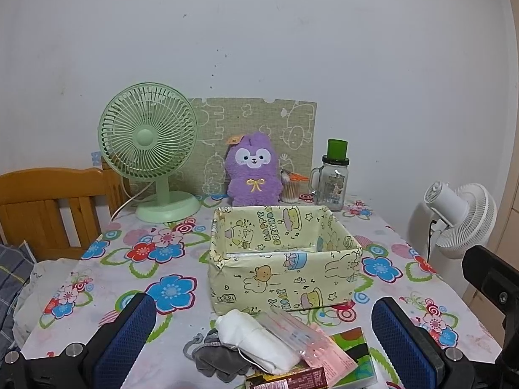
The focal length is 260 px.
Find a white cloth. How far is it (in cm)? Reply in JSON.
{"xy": [238, 328], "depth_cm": 24.7}
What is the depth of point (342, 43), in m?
0.62
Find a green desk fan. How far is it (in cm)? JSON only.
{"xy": [146, 125], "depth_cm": 45.2}
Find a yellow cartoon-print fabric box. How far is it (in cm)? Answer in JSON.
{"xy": [292, 258], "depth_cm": 30.6}
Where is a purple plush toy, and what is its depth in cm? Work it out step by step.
Location: (252, 161)
Endpoints: (227, 172), (278, 167)
Size in the image = √((278 - 227)² + (172 - 167)²) = 51 px
Actual size ≈ 13.3 cm
Distance from the camera = focal length × actual size / size in the image = 260 × 13.3 / 51 = 67.8 cm
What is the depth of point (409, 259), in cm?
48.1
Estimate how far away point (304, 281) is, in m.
0.33
